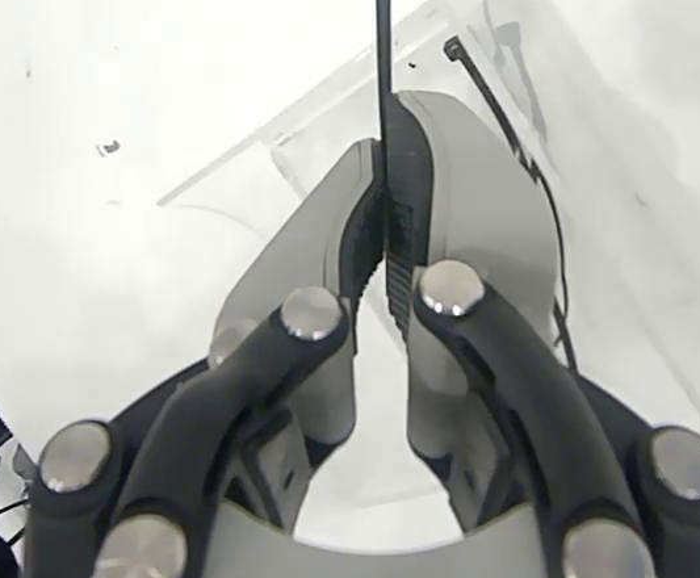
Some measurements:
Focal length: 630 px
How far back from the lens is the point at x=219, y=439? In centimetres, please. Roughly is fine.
8 centimetres.

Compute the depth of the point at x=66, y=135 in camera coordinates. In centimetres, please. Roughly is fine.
22 centimetres.

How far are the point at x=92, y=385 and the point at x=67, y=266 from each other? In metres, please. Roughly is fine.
0.06 metres.

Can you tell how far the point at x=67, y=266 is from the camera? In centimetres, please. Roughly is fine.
26 centimetres.

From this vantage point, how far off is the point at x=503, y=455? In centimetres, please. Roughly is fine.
8 centimetres.

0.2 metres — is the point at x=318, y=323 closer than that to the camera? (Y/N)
Y.

